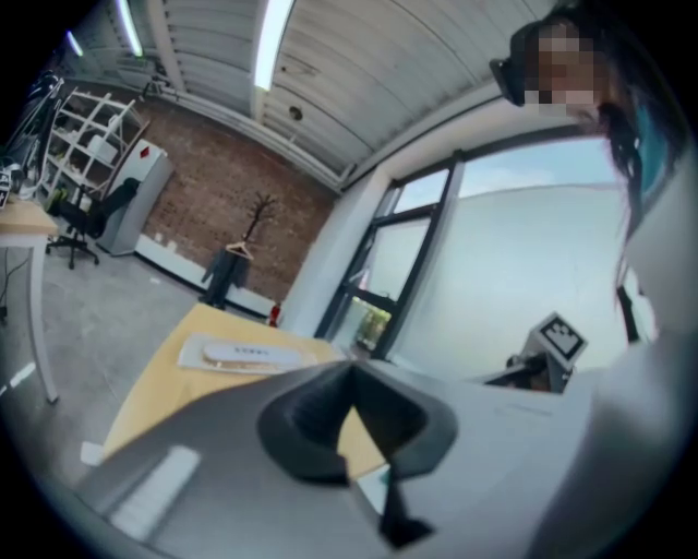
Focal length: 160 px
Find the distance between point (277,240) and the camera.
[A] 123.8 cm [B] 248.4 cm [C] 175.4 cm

B

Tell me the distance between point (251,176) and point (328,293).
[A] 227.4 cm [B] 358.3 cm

A

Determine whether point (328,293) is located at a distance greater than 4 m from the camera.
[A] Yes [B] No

B

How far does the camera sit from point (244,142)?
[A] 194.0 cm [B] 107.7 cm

A

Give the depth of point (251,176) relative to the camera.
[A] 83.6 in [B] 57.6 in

A

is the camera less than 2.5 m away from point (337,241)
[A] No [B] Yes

B

